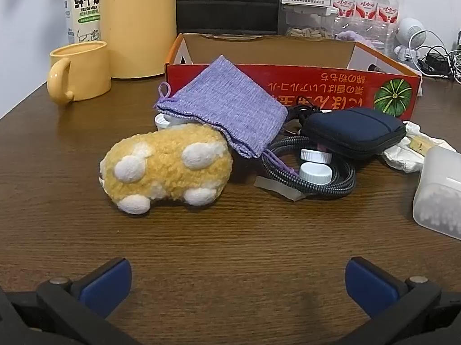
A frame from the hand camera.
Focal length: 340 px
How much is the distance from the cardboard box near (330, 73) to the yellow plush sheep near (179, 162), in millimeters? The distance separating the cardboard box near (330, 73) and the yellow plush sheep near (179, 162) is roughly 233 mm.
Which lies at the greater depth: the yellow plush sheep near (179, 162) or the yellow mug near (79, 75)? Seen from the camera, of the yellow plush sheep near (179, 162) and the yellow mug near (79, 75) the further one is the yellow mug.
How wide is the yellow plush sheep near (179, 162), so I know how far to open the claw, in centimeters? The yellow plush sheep near (179, 162) measures 5 cm across.
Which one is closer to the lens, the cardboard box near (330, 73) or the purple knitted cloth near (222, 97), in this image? Of the cardboard box near (330, 73) and the purple knitted cloth near (222, 97), the one in front from the camera's view is the purple knitted cloth.
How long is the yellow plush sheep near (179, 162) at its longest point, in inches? Taking its longest dimension, the yellow plush sheep near (179, 162) measures about 4 in.
